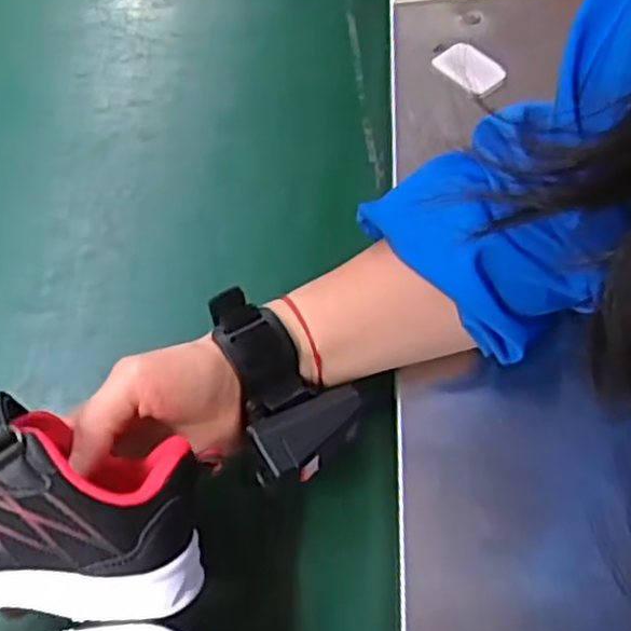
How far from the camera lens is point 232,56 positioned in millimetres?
573

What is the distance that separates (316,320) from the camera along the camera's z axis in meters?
0.39

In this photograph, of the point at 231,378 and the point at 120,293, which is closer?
the point at 231,378

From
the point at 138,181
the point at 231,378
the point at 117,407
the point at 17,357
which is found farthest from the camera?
the point at 138,181

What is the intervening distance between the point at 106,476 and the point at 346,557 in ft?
0.48

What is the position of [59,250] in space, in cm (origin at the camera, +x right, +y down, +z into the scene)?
(-17.4, -4.4, 48.7)

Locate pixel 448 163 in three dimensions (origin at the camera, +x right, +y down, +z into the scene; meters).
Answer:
(0.076, -0.088, 0.423)

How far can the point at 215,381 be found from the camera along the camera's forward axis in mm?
365

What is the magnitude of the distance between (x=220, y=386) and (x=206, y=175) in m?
0.22

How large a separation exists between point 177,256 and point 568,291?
251 mm

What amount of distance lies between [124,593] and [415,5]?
464 millimetres

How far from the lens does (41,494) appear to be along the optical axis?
29.3 cm

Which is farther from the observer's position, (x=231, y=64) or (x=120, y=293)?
(x=231, y=64)

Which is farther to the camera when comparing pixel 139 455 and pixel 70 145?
pixel 70 145

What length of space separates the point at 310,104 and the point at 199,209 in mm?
124

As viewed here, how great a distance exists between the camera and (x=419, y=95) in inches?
22.64

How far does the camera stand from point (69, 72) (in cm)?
56.3

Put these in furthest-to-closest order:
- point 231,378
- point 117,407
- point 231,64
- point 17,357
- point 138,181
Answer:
point 231,64, point 138,181, point 17,357, point 231,378, point 117,407

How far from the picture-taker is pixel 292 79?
22.24 inches

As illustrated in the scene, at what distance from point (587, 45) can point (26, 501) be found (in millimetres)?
316

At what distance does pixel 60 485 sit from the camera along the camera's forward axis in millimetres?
296

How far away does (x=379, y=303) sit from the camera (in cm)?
39.2

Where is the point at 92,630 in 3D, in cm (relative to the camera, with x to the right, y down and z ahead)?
(-9.0, 12.7, 29.6)
